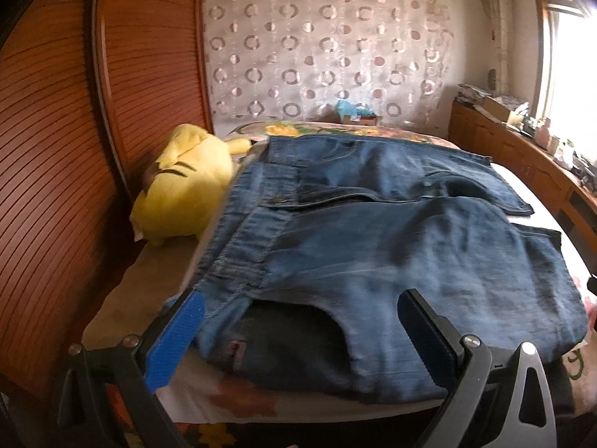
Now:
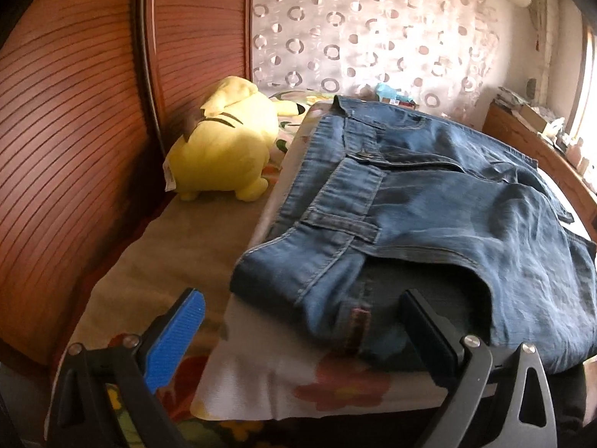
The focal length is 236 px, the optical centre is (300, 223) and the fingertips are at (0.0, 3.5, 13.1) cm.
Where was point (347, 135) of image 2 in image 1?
[266, 181]
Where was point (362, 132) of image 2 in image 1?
[281, 175]
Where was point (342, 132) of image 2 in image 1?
[261, 180]
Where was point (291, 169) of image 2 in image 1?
[214, 224]
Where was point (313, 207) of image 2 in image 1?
[219, 260]
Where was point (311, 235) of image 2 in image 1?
[215, 284]
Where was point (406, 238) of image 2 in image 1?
[289, 280]
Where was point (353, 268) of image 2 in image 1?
[239, 309]
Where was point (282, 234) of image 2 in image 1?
[194, 285]
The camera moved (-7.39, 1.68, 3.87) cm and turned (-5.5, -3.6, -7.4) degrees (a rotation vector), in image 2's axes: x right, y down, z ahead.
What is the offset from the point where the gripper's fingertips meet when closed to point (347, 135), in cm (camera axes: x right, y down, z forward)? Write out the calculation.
Same point in image 1: (266, 181)
Lens distortion: too large to triangulate
Estimated depth ≈ 26.1 cm
Right of the camera ≈ 5.6 cm
Down from the camera ≈ -10.4 cm
From the fingertips = (right, down, depth) - fingertips = (5.6, -10.4, 26.1) - (0.0, 3.5, 13.1) = (5.6, -13.9, 13.0) cm
Between the fingers? no
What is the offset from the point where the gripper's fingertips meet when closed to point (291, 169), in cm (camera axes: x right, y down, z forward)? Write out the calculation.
Same point in image 1: (214, 224)
Lens distortion: too large to triangulate
Estimated depth ≈ 23.0 cm
Right of the camera = (x - centre x) * depth / focal length = (291 - 300) * 23.0 / 236 = -0.9 cm
Down from the camera = (y - centre y) * depth / focal length = (169 - 223) * 23.0 / 236 = -5.3 cm
From the fingertips = (right, down, depth) - fingertips = (-0.9, -5.3, 23.0) - (0.0, 3.5, 13.1) = (-0.9, -8.8, 9.9) cm
Between the fingers? no
